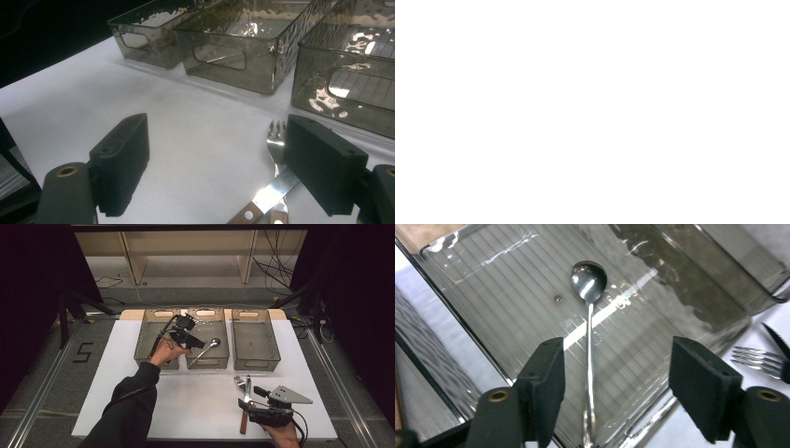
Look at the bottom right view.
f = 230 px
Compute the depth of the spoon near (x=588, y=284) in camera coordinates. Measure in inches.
About 9.2in.
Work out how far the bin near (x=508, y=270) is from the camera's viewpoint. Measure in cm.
About 23.6cm.
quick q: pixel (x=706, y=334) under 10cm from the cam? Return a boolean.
False
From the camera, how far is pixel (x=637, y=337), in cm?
About 22.6cm.
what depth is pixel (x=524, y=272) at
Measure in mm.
About 237mm.
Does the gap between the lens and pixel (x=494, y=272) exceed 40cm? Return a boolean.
False
